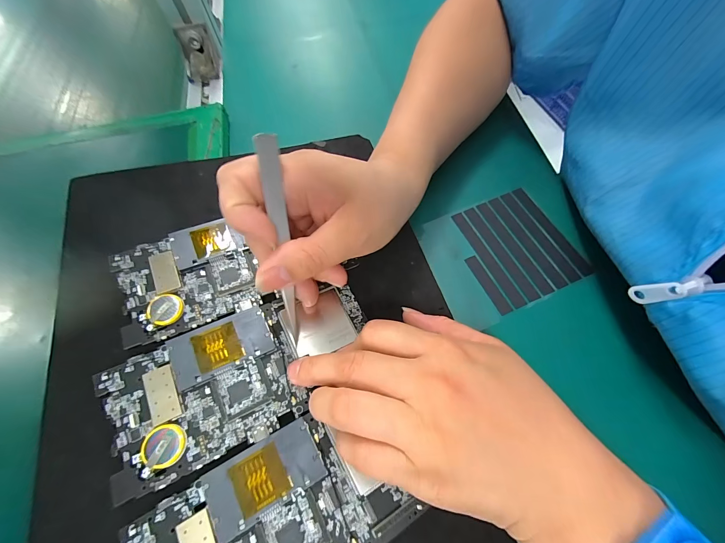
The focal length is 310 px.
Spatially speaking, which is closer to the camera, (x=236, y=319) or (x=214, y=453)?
(x=214, y=453)

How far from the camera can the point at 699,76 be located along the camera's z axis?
0.561 feet

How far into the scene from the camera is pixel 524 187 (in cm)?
27.4

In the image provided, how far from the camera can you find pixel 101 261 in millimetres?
219

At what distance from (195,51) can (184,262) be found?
29.7 centimetres

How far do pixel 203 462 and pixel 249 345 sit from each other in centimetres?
6.3

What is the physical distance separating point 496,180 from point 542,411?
0.201 m

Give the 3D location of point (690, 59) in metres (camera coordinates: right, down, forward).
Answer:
(0.182, -0.118, 0.173)

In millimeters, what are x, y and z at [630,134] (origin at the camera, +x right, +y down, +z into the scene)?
(180, -92, 209)

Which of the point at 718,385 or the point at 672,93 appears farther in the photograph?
the point at 672,93

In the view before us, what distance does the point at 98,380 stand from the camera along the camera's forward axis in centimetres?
17.6

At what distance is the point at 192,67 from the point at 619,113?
0.418 m

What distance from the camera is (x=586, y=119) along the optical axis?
0.234 metres

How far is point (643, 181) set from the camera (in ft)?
0.651

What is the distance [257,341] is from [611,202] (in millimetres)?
255

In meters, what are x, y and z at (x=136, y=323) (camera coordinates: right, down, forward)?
(-0.141, 0.032, 0.194)

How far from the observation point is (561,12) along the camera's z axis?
0.704 ft

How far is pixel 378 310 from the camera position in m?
0.220

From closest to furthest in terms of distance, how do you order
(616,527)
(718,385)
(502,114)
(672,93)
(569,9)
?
(616,527), (718,385), (672,93), (569,9), (502,114)

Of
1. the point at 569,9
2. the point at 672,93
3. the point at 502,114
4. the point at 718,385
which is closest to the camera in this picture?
the point at 718,385

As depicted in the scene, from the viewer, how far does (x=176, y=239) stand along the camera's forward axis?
0.220 meters

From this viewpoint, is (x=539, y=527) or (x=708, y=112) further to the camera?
(x=708, y=112)

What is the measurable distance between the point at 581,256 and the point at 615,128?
0.300ft
